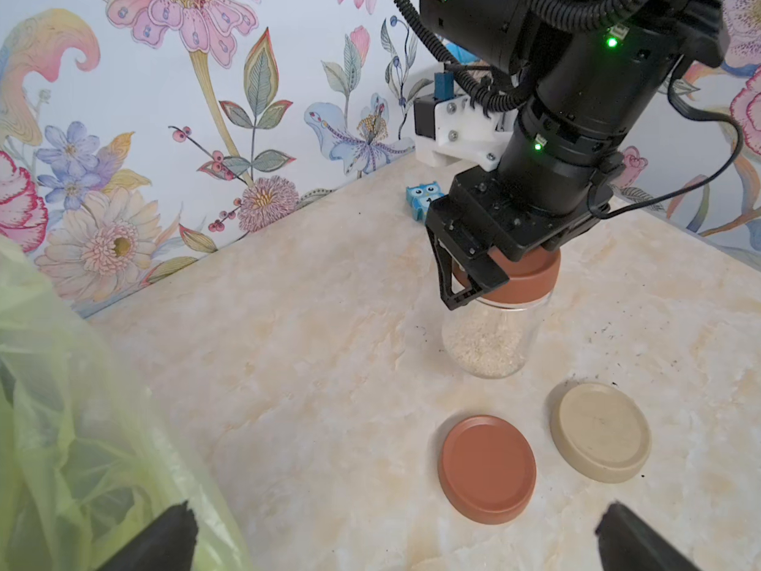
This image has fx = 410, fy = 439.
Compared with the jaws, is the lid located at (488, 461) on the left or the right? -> right
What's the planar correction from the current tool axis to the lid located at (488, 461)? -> 3.0 inches to the right; 7.5 inches down
